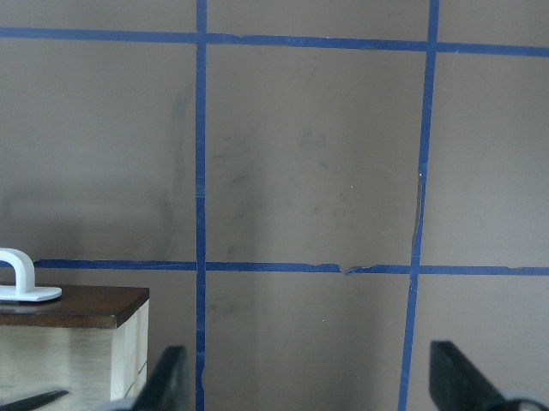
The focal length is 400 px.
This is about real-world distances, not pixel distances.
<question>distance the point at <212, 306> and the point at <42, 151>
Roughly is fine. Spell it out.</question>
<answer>two hundred forty-four millimetres</answer>
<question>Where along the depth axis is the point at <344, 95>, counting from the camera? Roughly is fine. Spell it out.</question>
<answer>four hundred fifteen millimetres</answer>
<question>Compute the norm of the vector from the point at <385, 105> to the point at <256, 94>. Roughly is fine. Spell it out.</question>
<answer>one hundred thirty-six millimetres</answer>
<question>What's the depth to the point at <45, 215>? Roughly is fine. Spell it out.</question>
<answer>four hundred twenty-two millimetres</answer>
